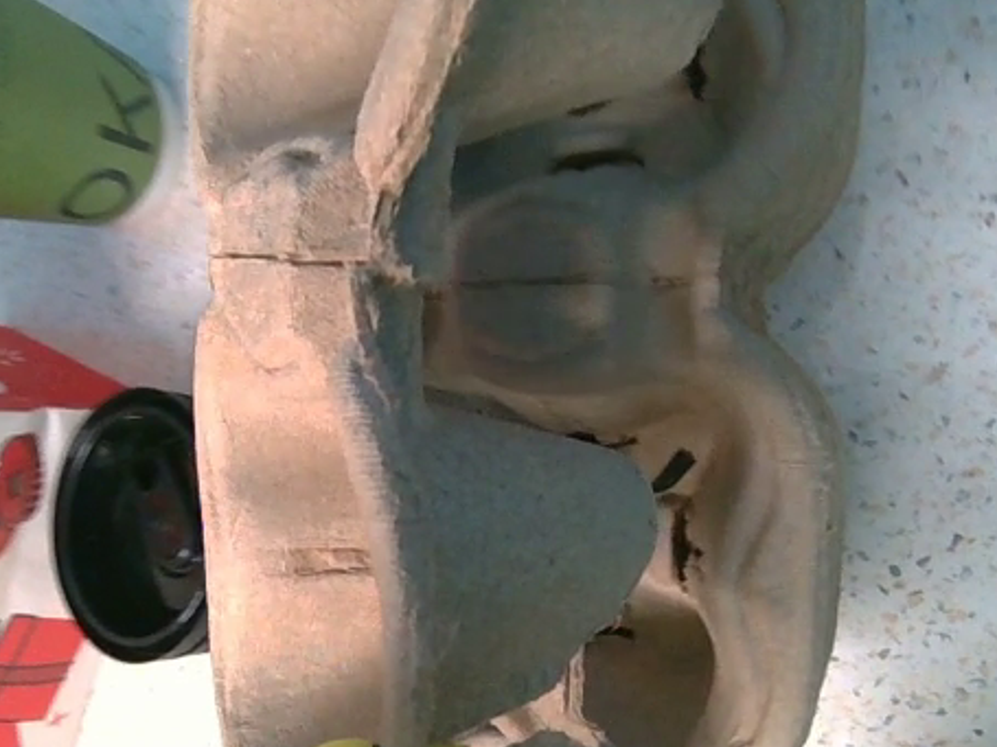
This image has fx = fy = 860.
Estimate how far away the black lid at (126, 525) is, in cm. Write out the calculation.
Physical span ≈ 8.9 cm
Edges: (118, 394), (136, 663)
Apparent span = √((136 - 118)² + (663 - 394)²) = 270 px
Distance = focal length · physical span / apparent span = 860 · 8.9 / 270 = 28.3 cm
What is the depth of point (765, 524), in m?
0.145
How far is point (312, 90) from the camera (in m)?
0.109
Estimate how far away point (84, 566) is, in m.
0.300
